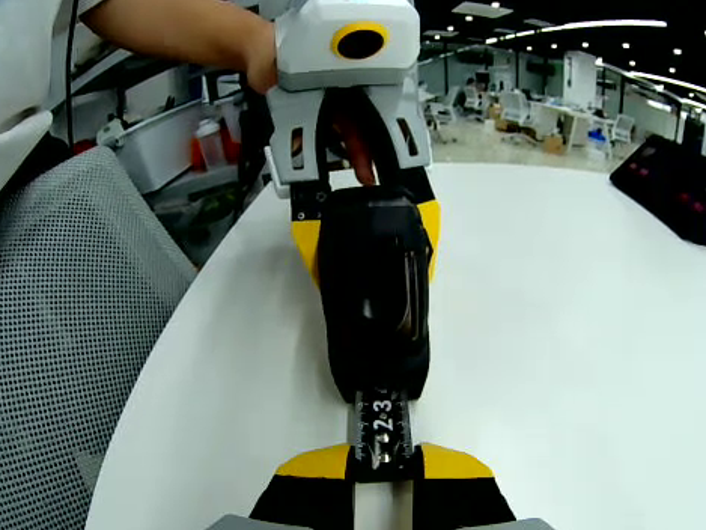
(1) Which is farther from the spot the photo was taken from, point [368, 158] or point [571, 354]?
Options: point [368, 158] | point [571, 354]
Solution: point [368, 158]
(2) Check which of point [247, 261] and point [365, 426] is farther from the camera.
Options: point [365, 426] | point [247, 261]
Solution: point [247, 261]
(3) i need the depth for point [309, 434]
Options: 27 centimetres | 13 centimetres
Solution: 13 centimetres
